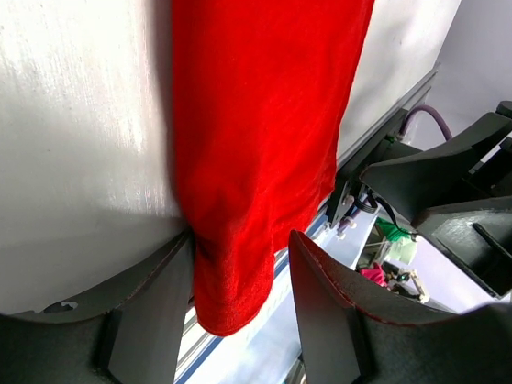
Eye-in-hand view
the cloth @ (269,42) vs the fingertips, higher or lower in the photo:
higher
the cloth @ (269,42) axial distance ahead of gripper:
3.5 cm
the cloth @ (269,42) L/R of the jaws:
right
